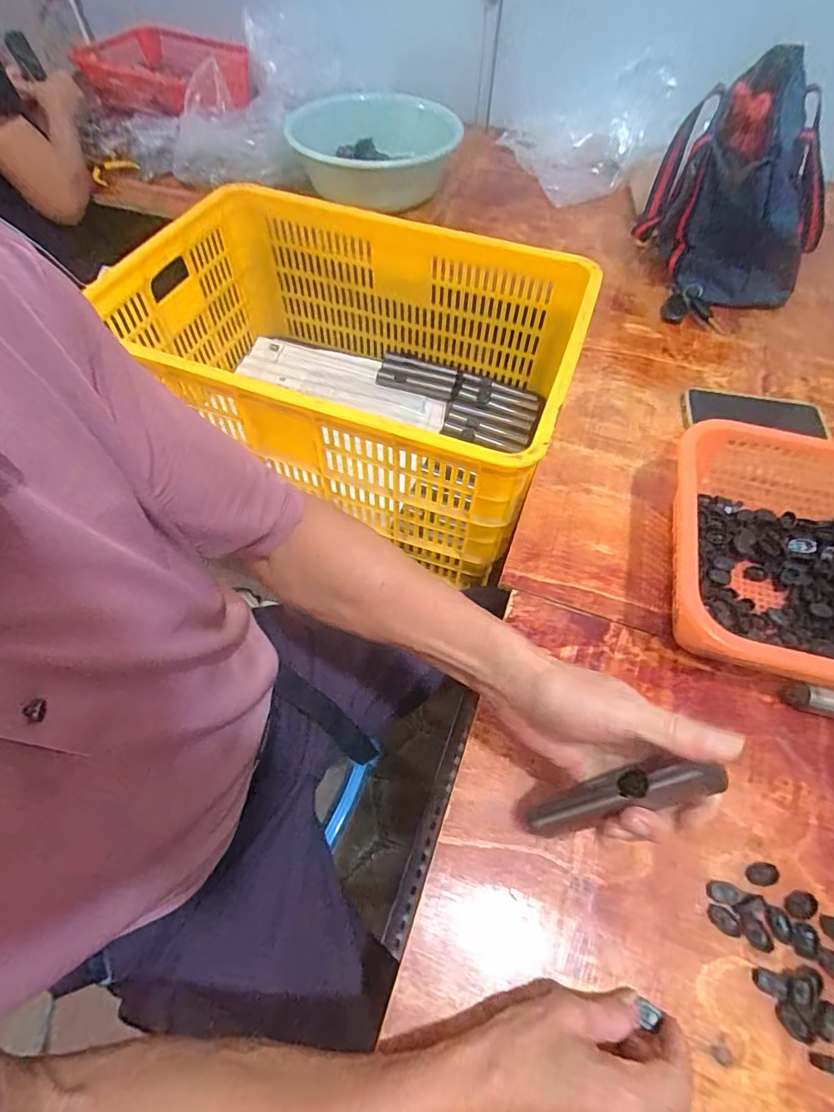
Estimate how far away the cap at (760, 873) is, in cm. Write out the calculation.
Edge pixels: (744, 874), (779, 875)
Actual size ≈ 2.7 cm
Size in the image = √((779 - 744)² + (875 - 874)²) = 35 px
Focal length ≈ 490 px
Distance = focal length · actual size / size in the image = 490 · 2.7 / 35 = 37.8 cm
